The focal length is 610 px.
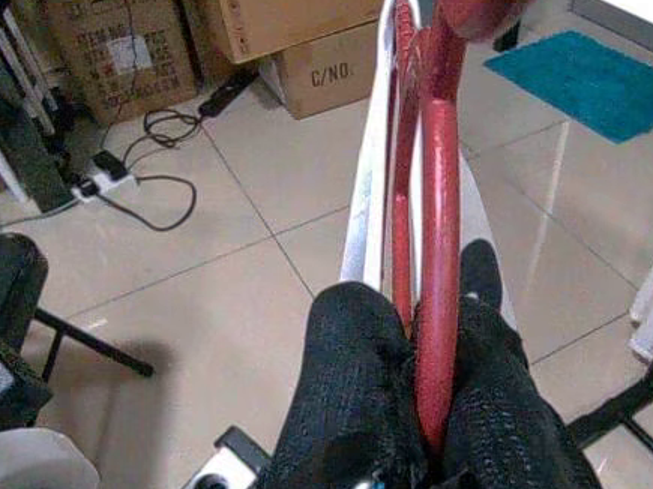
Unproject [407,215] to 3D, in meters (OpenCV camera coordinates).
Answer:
(0.016, -0.006, 0.117)

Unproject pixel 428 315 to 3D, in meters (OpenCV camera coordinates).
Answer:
(0.011, 0.008, 0.067)

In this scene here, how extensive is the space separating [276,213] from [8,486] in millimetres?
1196

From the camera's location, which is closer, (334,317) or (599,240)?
(334,317)

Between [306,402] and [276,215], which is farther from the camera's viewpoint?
[276,215]

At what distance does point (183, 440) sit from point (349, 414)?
39.33 inches

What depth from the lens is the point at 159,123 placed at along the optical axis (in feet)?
5.465

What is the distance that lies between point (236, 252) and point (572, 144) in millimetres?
797

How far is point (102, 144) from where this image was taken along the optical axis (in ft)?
5.402

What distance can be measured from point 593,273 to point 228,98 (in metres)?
1.049

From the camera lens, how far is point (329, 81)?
1530mm

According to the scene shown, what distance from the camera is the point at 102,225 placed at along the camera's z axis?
1.407 metres

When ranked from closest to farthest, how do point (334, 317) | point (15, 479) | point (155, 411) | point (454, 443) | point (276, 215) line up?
point (454, 443), point (334, 317), point (15, 479), point (155, 411), point (276, 215)

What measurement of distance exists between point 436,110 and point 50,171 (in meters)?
1.526

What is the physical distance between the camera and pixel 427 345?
0.220 ft

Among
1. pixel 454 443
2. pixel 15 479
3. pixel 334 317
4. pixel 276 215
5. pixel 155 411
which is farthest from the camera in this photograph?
pixel 276 215

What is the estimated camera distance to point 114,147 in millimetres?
1624

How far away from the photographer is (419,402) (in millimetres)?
67

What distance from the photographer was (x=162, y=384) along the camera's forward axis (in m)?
1.071

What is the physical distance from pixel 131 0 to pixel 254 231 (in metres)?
0.699

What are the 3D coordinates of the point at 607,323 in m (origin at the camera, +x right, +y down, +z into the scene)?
(0.491, 0.138, 1.037)

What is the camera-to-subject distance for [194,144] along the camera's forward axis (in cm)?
156.9
